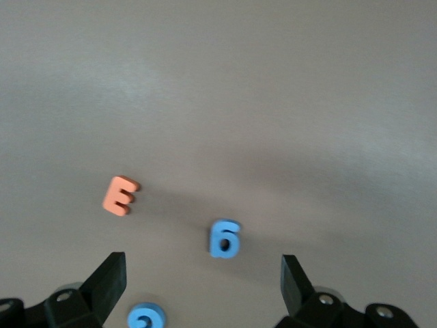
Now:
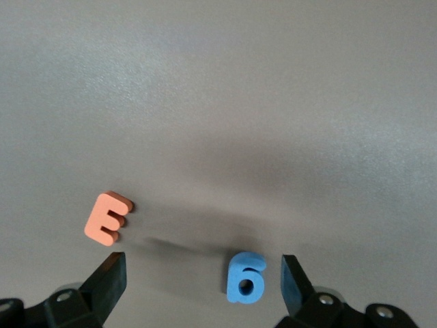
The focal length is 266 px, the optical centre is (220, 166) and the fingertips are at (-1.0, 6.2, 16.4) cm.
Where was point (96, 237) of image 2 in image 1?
[111, 209]
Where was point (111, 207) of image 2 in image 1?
[123, 186]
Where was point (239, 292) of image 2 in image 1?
[219, 249]
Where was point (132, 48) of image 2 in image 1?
[135, 70]
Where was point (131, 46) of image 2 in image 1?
[135, 68]
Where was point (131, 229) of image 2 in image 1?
[138, 204]
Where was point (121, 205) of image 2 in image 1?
[131, 185]
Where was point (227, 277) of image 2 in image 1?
[210, 238]
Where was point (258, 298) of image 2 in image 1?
[235, 254]
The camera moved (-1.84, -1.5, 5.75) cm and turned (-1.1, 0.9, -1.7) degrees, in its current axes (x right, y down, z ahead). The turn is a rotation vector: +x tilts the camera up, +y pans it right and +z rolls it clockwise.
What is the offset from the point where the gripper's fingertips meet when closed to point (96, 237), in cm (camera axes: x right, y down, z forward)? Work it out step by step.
Match in image 1: (111, 209)
Lens distortion: small
With the camera's turn undone = (111, 209) rotated by (1.1, -0.9, 1.7) degrees = (105, 201)
Disparity in y = 201 − 237 = -36 px
Pixels from centre = 201 − 166 = 35 px
Depth = (focal length × move down − pixels from centre × move ahead) / disparity = (266 × (-1.5) − 35 × 5.75) / (-36) = (-399 − 201.25) / (-36) = -600.25 / (-36) = 16.7 cm
Right of the camera = (x − centre x) × depth / focal length = (96 − 220) × 16.7 / 266 = -7.8 cm
Down from the camera = (y − centre y) × depth / focal length = (237 − 166) × 16.7 / 266 = 4.5 cm
From the fingertips = (right, down, depth) − fingertips = (-7.8, 4.5, 16.7) − (-1.0, 6.2, 16.4) = (-6.8, -1.7, 0.3) cm
Would closing now pinch that exact spot? no
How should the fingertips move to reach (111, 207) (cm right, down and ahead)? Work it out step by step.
Match in image 1: (123, 186)
Lens distortion: small
With the camera's turn undone = (123, 186) rotated by (1.1, -0.9, 1.7) degrees = (118, 178)
Disparity in y = 178 − 207 = -29 px
Pixels from centre = 178 − 166 = 12 px
Depth = (focal length × move down − pixels from centre × move ahead) / disparity = (266 × (-1.5) − 12 × 5.75) / (-29) = (-399 − 69) / (-29) = -468 / (-29) = 16.1 cm
Right of the camera = (x − centre x) × depth / focal length = (111 − 220) × 16.1 / 266 = -6.6 cm
Down from the camera = (y − centre y) × depth / focal length = (207 − 166) × 16.1 / 266 = 2.5 cm
From the fingertips = (right, down, depth) − fingertips = (-6.6, 2.5, 16.1) − (-1.0, 6.2, 16.4) = (-5.6, -3.7, -0.3) cm
Would closing now pinch that exact spot? no
